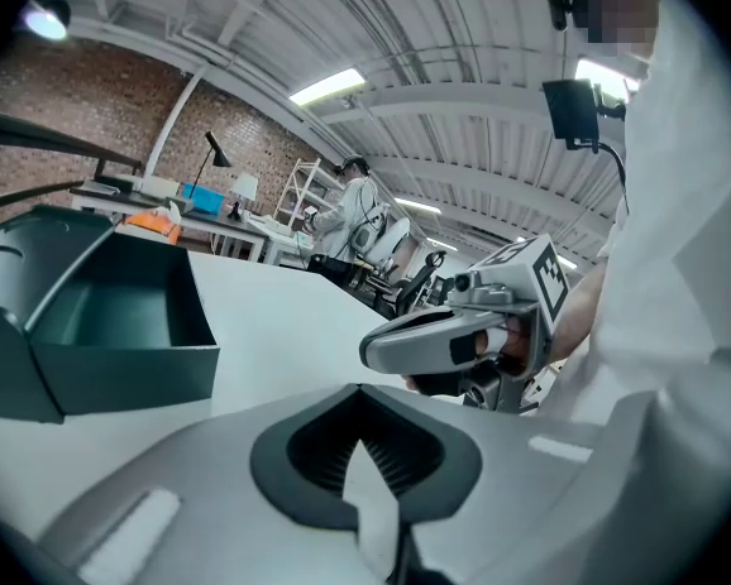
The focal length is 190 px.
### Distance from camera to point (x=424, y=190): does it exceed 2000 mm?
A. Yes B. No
A

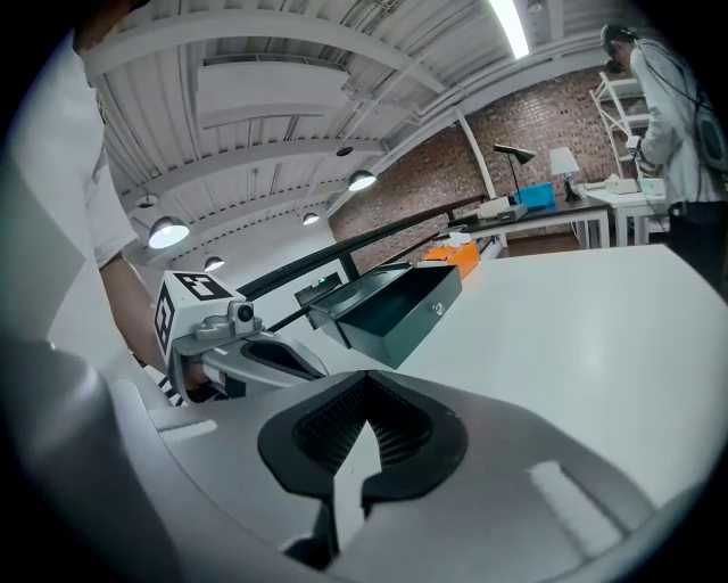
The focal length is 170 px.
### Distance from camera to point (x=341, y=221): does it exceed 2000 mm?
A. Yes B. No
A

